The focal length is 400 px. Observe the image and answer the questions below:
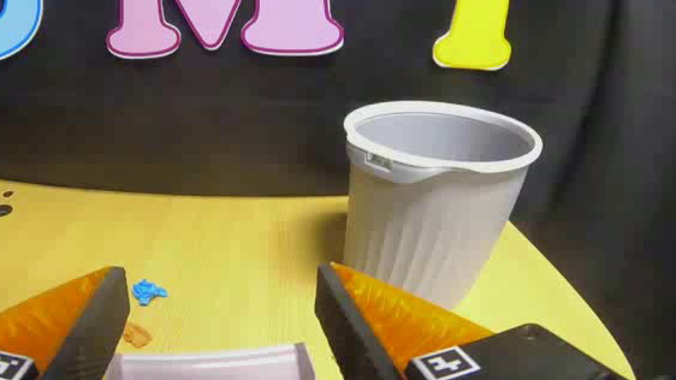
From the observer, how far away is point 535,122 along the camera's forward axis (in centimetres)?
73.2

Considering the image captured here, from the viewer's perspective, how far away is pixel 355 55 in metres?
0.566

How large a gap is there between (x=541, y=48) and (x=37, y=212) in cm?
98.9

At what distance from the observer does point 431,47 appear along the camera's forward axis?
0.588m

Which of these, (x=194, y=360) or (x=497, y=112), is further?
(x=497, y=112)

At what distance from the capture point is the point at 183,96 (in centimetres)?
53.7

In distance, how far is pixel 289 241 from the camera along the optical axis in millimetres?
593

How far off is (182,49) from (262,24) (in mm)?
128

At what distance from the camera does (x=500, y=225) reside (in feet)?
1.274

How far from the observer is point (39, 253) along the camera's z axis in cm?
43.5

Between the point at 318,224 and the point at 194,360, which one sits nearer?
the point at 194,360

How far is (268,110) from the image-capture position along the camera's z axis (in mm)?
587

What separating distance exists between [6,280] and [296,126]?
0.519 m

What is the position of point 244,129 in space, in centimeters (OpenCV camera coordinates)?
(-14.9, -11.0, 59.8)

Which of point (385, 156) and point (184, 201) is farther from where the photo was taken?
point (184, 201)

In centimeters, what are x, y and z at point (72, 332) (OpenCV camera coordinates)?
(-6.8, 5.2, 8.4)

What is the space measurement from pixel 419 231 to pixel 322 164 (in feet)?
1.105

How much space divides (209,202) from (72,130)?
11.12 inches

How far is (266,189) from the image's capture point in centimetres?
68.3

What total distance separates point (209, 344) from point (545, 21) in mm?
793

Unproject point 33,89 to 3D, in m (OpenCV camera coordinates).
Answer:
(-0.485, -0.164, 0.455)
